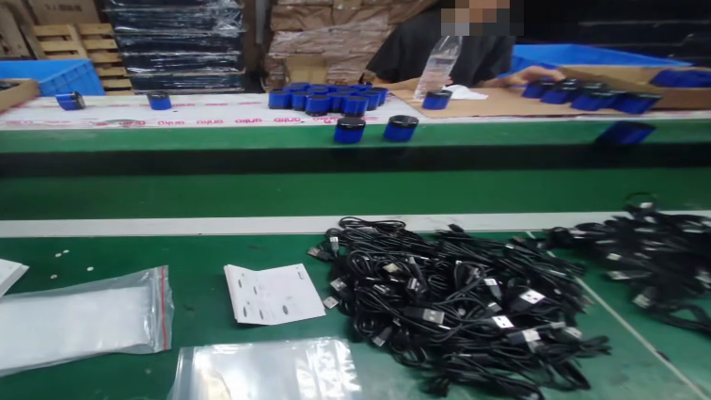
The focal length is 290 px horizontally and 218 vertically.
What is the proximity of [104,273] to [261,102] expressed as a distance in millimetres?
743

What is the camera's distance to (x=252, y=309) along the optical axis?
26.0 centimetres

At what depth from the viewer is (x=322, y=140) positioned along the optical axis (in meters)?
0.68

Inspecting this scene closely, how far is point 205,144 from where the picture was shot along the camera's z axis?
58.8 cm

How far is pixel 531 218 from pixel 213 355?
46.4cm

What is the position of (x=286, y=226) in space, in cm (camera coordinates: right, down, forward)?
(-9.3, 4.7, 39.1)

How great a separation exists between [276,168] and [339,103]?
0.31m

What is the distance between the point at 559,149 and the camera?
826mm

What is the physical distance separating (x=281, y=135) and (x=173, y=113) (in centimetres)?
32.0

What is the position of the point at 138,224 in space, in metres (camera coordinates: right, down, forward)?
(-0.294, 0.043, 0.339)

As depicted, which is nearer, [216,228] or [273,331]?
[273,331]

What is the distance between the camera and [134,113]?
65.5 centimetres

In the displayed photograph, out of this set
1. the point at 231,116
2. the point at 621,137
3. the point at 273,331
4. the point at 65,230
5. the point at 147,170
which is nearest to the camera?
the point at 273,331

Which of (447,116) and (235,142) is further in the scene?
(447,116)

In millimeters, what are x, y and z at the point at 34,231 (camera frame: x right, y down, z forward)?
(-420, 53, 280)

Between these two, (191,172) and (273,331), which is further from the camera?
(191,172)

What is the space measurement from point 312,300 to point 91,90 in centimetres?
163.8

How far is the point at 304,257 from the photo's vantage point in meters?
0.35

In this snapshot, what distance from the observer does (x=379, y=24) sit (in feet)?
9.52

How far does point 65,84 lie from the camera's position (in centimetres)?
88.8

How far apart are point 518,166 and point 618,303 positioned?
477mm

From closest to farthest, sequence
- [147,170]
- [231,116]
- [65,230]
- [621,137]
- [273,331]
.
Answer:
[273,331], [65,230], [147,170], [231,116], [621,137]

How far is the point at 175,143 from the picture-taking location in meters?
0.57
